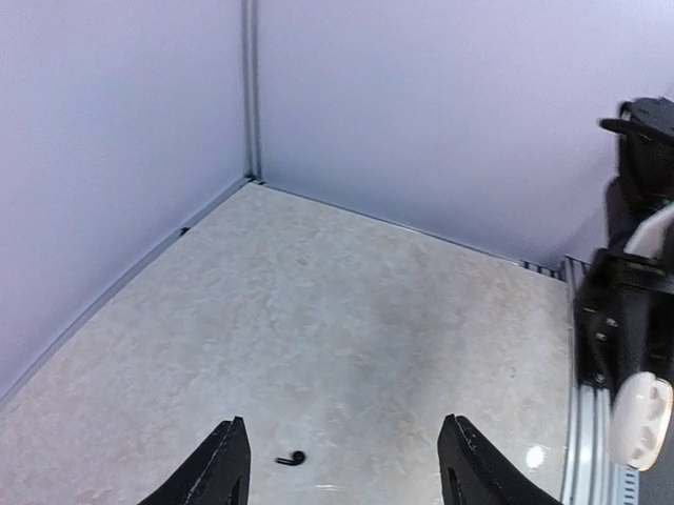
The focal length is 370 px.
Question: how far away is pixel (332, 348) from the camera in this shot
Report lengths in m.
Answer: around 0.494 m

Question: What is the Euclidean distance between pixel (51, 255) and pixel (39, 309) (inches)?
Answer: around 3.4 in

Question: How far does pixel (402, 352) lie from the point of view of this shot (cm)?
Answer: around 49.3 cm

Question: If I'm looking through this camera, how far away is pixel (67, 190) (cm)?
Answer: around 43.5 cm

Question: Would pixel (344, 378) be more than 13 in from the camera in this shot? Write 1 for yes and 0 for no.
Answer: 1

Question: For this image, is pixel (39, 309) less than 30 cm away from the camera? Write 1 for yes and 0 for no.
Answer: 0

